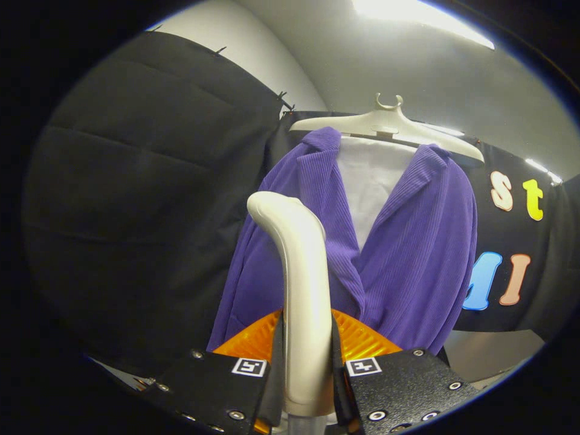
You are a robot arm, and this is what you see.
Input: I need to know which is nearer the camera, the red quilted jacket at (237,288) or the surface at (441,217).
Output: This image doesn't seem to have a red quilted jacket in it.
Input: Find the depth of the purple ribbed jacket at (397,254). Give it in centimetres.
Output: 21.1 centimeters.
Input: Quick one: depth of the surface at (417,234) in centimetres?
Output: 20.7 centimeters.
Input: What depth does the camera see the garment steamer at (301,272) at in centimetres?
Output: 12.0 centimeters.
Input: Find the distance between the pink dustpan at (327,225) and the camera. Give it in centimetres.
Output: This image doesn't seem to have a pink dustpan in it.
